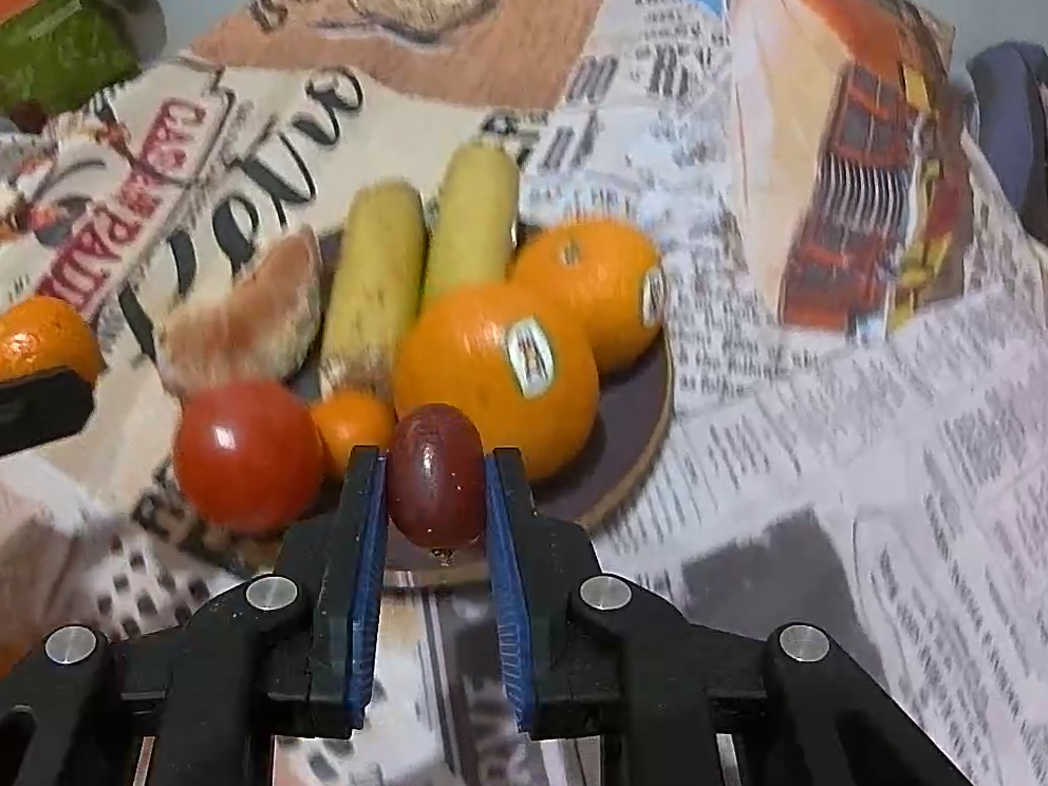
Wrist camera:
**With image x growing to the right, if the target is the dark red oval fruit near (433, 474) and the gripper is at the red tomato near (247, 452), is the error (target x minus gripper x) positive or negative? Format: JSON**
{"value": "positive"}

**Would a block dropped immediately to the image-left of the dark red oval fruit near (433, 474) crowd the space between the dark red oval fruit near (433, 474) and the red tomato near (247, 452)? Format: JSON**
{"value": "yes"}

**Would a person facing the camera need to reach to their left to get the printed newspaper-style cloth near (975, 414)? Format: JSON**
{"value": "yes"}

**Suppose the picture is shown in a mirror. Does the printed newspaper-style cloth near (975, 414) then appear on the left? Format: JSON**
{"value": "yes"}

